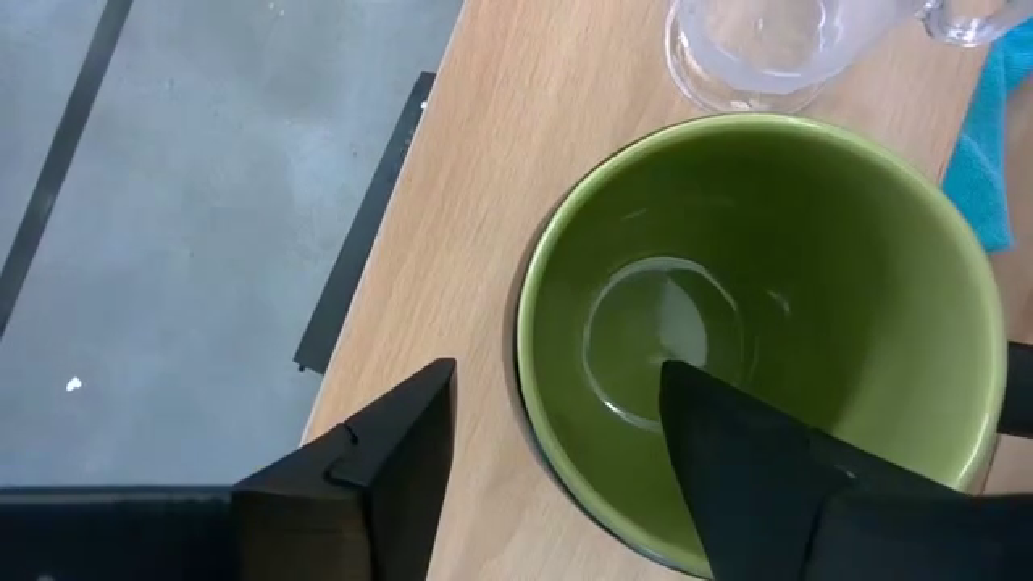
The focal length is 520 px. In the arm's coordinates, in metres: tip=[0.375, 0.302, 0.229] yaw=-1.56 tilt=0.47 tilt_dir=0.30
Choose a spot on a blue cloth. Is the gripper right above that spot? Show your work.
Blue cloth: pixel (974, 179)
Going straight down, the gripper lands at: (582, 370)
Offset right in the picture ≈ 0.220 m
Offset up in the picture ≈ 0.103 m
Picture right, in the arm's axes = (cos(yaw), sin(yaw)) = (cos(-1.56), sin(-1.56)) = (0.011, -1.000)
Picture up, in the arm's axes = (-sin(yaw), cos(yaw)) = (1.000, 0.011)
Move = offset right · picture right + offset up · picture up = 0.220 · (0.011, -1.000) + 0.103 · (1.000, 0.011) = (0.105, -0.219) m
New position = tip + move = (0.375, 0.302) + (0.105, -0.219) = (0.480, 0.083) m
Distance to move = √(0.105² + (-0.219)²) = 0.243 m
Lined up (within 0.02 m)? 0.243 ≥ 0.02, so no
